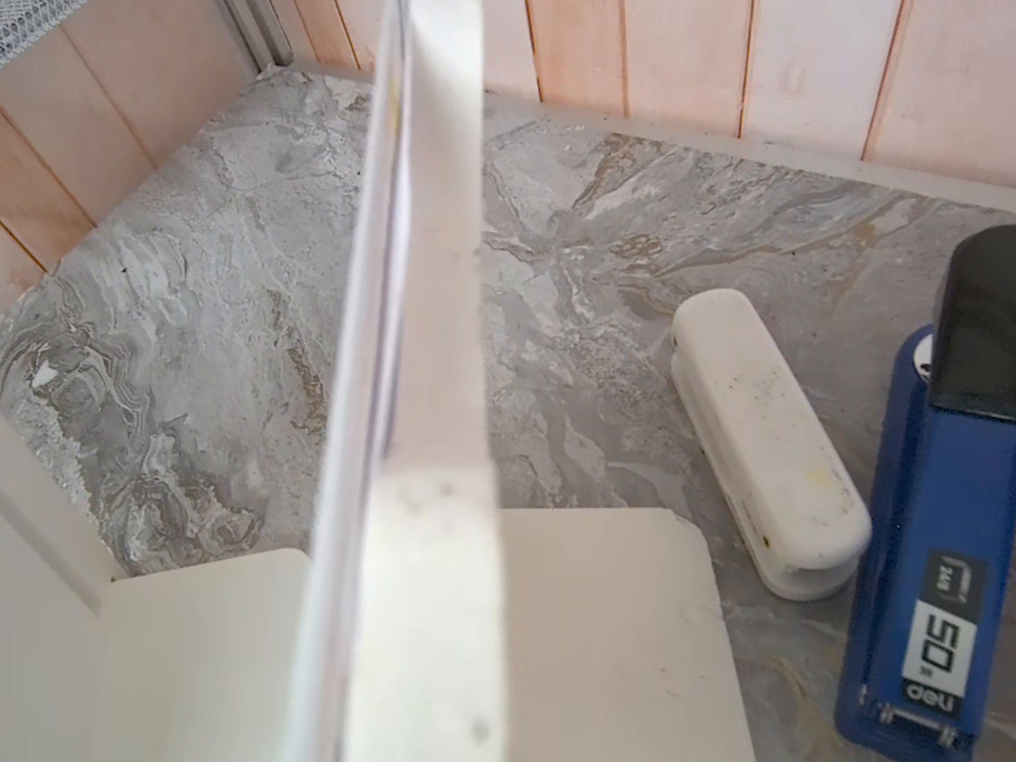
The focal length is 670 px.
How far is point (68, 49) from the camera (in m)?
0.506
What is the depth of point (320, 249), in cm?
42.4
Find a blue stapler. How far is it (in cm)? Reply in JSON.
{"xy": [970, 368], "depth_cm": 19.7}
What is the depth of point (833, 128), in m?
0.341
